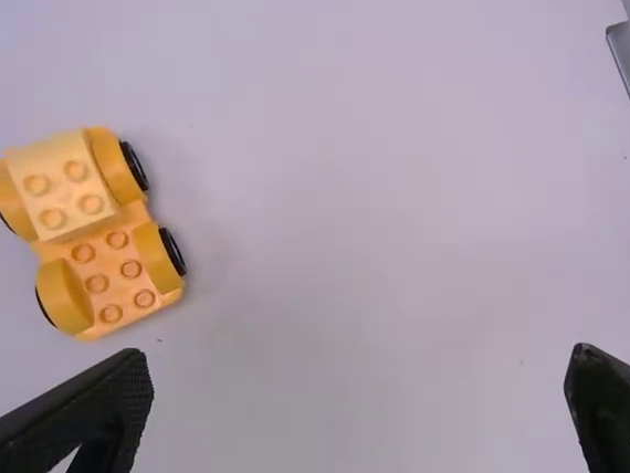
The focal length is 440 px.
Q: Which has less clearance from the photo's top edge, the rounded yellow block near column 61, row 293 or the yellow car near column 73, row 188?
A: The yellow car
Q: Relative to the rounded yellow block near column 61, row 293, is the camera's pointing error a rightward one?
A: Yes
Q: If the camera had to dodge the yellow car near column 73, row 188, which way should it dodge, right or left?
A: Right
